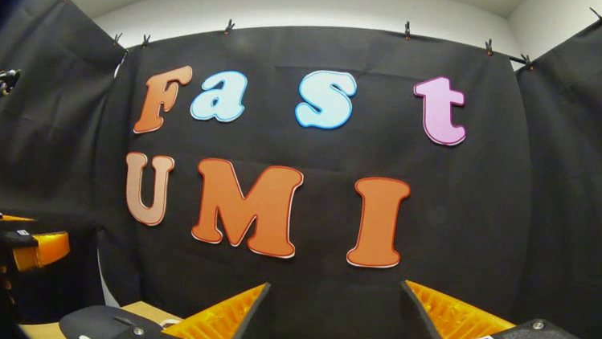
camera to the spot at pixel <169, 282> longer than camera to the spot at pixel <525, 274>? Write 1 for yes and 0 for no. 1
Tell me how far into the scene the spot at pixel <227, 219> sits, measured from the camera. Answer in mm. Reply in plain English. About 766 mm.
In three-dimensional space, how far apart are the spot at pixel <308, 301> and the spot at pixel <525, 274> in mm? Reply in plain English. They're about 719 mm apart.
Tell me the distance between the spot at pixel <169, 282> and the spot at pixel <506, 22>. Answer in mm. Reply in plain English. Estimated: 3900 mm.
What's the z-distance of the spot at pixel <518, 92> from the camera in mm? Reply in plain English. Its depth is about 709 mm.
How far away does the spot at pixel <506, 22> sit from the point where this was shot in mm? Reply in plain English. Estimated at 1817 mm.
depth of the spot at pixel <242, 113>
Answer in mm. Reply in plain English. 828 mm.
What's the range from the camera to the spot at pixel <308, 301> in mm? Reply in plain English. I'd estimate 679 mm.
